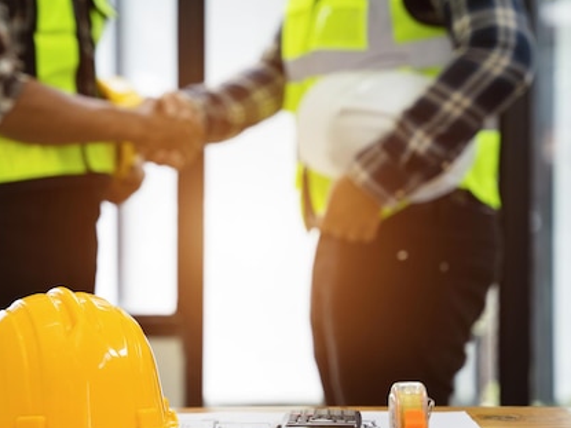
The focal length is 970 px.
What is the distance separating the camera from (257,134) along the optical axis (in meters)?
2.80

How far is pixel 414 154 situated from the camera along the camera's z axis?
1789mm

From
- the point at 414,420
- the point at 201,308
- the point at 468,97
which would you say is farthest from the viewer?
the point at 201,308

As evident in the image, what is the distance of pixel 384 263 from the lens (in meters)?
1.87

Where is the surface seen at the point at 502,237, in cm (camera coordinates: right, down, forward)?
(61, 7, 279)

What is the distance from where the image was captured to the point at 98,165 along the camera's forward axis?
2.06 m

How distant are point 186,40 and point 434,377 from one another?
1261mm

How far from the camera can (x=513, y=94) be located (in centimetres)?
186

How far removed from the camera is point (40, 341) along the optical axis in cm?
110

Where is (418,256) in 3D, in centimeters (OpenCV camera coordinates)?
(25, 8, 184)

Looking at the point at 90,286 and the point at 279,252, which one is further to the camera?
the point at 279,252

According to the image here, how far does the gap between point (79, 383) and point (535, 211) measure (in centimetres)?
223

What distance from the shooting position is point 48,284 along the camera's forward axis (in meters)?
1.93

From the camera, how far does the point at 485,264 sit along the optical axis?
1882 mm

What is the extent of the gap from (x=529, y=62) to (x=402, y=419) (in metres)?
0.99

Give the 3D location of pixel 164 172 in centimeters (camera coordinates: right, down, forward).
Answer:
(-35, -12, 277)

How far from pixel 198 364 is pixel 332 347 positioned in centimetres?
86

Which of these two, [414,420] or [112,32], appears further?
[112,32]

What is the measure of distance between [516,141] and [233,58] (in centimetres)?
84

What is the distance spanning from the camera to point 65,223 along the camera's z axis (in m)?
1.95

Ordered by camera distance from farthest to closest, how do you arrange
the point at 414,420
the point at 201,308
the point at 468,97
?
the point at 201,308 → the point at 468,97 → the point at 414,420

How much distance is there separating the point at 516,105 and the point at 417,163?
1078 mm

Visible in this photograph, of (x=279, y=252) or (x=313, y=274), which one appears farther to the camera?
(x=279, y=252)
